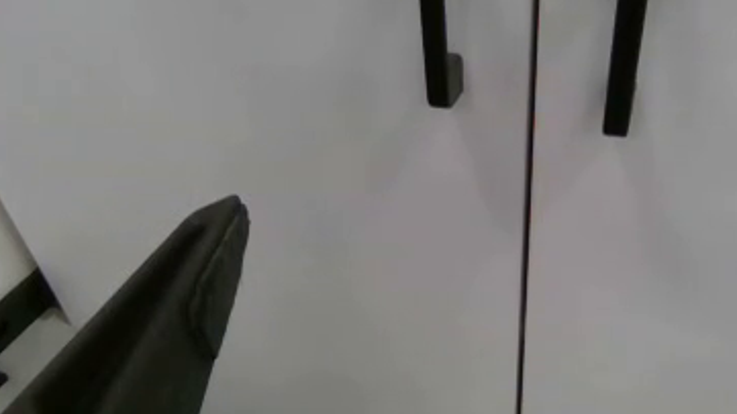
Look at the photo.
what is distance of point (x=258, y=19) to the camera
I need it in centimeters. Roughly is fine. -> It's about 34 centimeters away.
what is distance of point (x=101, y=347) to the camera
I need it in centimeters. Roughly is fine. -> It's about 9 centimeters away.
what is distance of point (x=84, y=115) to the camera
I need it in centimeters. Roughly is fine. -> It's about 44 centimeters away.
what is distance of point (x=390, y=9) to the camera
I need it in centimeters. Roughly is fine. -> It's about 31 centimeters away.
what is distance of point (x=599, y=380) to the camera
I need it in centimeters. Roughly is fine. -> It's about 41 centimeters away.
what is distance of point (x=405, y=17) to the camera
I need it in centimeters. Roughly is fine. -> It's about 31 centimeters away.
